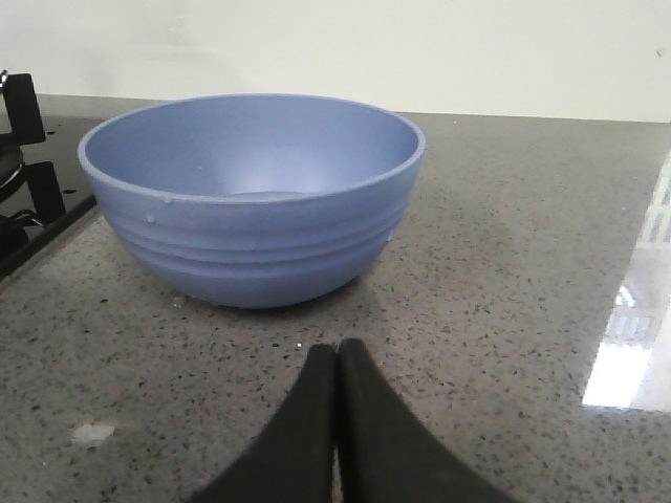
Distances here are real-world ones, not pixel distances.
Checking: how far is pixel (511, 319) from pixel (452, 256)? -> about 0.059 metres
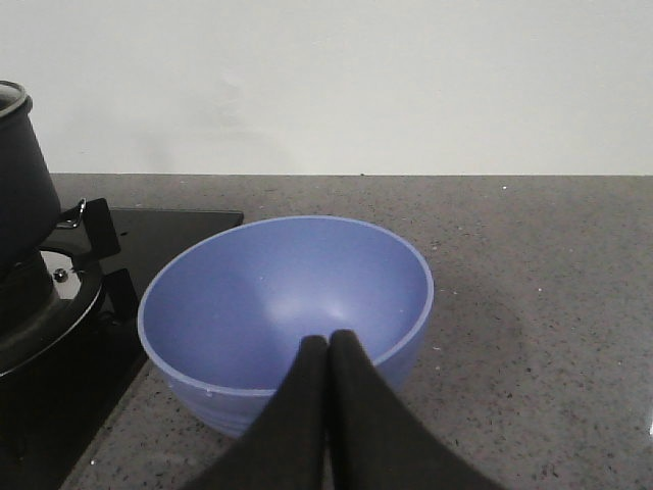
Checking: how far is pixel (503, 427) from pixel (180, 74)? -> about 0.461 metres
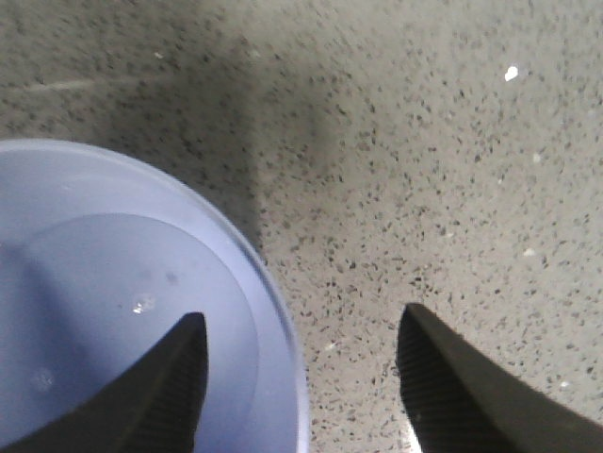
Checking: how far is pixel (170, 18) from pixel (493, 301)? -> about 0.183 metres
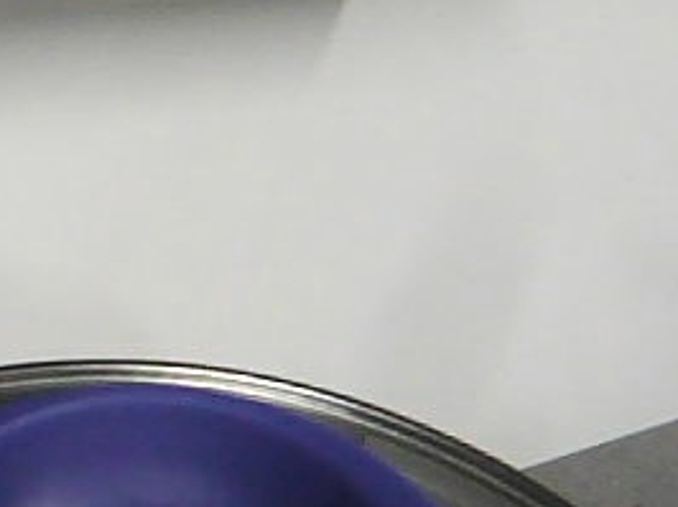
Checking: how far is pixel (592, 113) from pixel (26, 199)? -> about 0.282 metres
